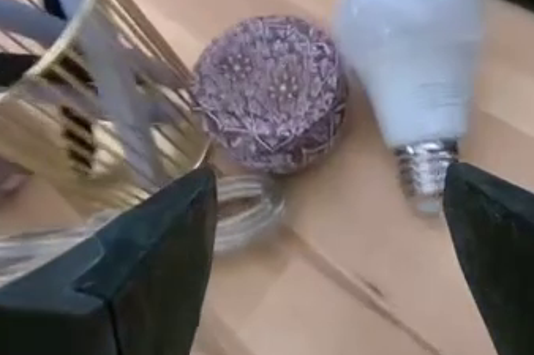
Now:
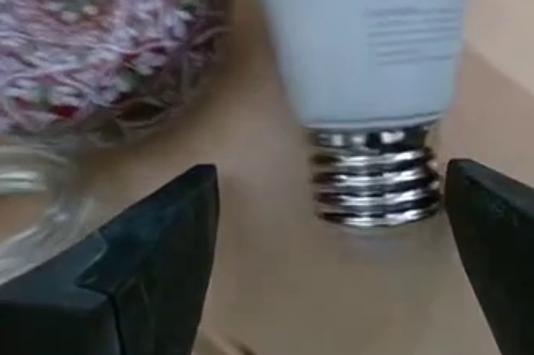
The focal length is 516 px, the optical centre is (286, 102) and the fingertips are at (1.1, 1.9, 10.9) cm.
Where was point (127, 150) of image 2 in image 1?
[302, 169]
